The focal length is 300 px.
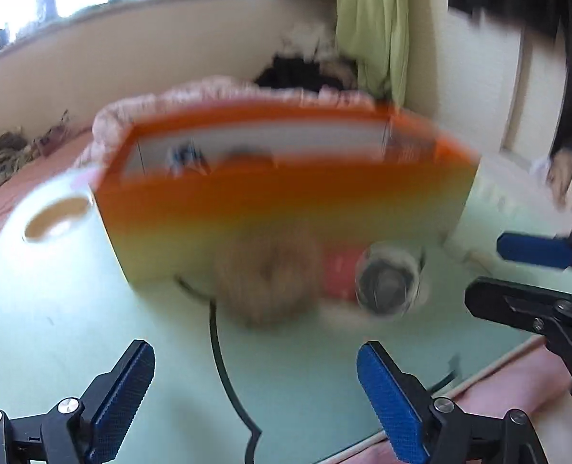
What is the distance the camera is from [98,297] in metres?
0.148

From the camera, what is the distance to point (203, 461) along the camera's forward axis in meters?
0.086

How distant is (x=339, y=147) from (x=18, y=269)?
326 mm

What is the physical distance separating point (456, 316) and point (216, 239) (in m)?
0.156

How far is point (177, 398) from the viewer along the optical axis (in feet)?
0.352

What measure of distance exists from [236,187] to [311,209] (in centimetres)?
4.7

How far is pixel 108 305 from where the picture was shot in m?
0.145

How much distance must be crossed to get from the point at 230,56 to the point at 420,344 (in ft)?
4.666

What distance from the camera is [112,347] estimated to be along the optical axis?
123mm

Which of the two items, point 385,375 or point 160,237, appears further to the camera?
point 160,237

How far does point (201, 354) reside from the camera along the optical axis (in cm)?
13.0

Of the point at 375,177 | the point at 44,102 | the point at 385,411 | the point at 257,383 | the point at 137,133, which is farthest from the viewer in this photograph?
the point at 44,102

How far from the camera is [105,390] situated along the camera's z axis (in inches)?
2.55

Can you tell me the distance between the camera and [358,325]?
15.3cm

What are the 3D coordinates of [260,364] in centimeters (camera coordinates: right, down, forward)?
(-1.1, 6.3, 12.9)

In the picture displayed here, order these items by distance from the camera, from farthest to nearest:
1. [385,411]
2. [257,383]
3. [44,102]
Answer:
1. [44,102]
2. [257,383]
3. [385,411]

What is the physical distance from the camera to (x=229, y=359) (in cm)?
13.0

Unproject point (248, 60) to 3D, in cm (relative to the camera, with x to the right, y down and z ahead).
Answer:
(-15.9, -83.4, 124.0)

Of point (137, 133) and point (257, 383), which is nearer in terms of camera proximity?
point (257, 383)

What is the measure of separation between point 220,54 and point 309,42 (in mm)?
404

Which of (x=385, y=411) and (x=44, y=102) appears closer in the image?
(x=385, y=411)

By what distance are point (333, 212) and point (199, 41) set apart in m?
1.328

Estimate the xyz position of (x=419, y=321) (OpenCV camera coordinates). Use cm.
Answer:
(7.9, 5.0, 15.4)
